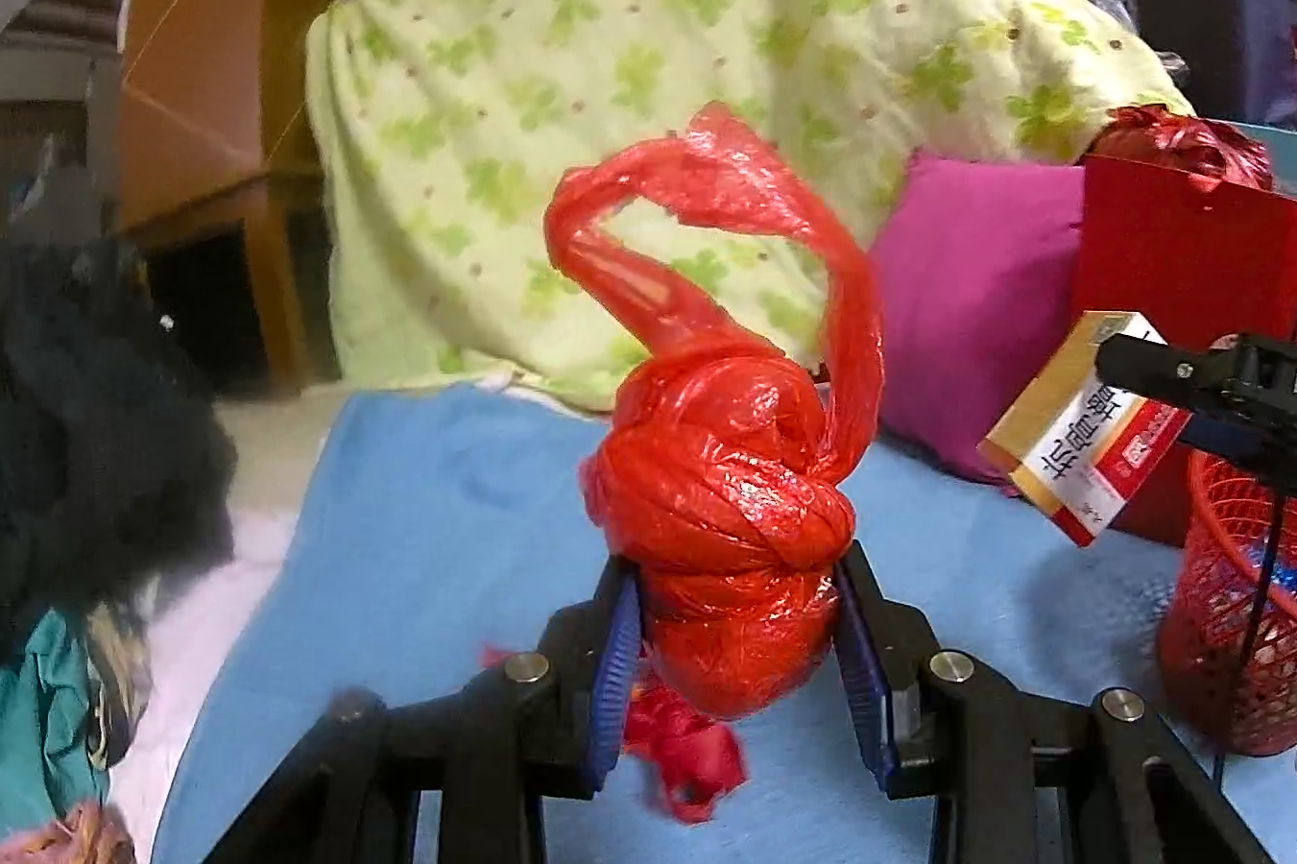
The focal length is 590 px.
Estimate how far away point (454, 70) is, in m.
0.85
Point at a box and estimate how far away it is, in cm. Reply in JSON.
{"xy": [1080, 442], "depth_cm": 18.5}
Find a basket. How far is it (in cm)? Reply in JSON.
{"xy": [1203, 628], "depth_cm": 24.9}
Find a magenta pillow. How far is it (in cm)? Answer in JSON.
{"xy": [973, 255], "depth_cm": 57.6}
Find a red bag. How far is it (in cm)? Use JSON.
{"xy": [723, 459], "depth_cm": 10.8}
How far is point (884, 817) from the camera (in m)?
0.25
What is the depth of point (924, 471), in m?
0.60
